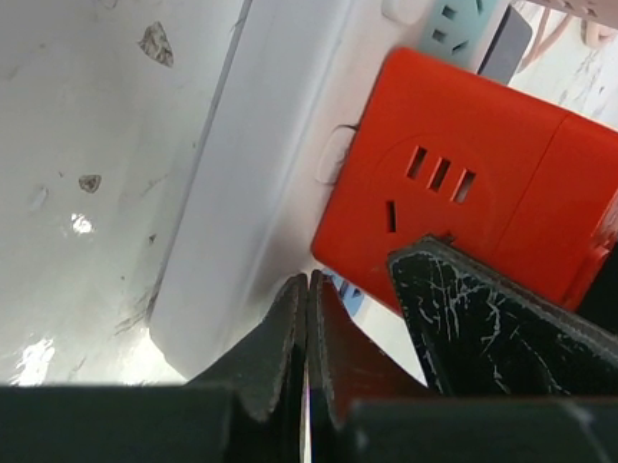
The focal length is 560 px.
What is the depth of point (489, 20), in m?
0.165
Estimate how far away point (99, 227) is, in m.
0.133
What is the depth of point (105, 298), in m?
0.145
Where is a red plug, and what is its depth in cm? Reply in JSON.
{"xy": [462, 159], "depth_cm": 12.3}
